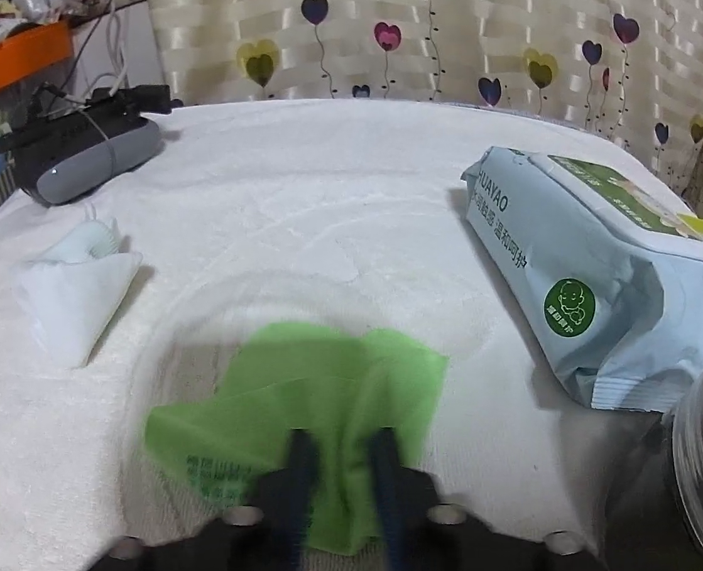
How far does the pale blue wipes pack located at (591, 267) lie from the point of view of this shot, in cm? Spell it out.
Thirteen centimetres.
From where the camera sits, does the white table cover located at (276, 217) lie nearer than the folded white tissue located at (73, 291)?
No.
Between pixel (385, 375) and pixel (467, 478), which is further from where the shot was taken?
Pixel (385, 375).
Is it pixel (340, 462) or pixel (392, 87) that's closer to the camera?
Pixel (340, 462).
